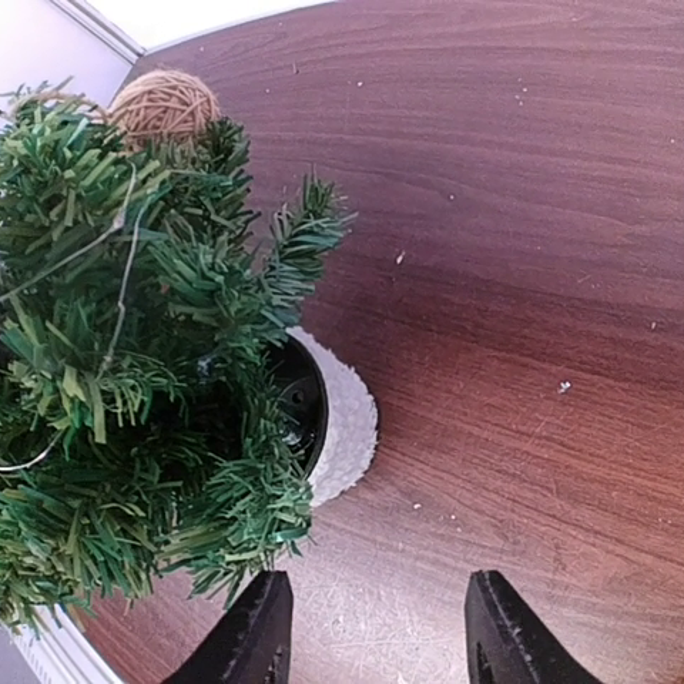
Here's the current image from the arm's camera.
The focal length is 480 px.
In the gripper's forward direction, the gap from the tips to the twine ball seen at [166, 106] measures 0.127 m.
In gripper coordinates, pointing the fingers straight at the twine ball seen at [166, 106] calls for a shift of 0.084 m left and 0.105 m up.
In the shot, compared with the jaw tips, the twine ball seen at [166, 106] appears higher.
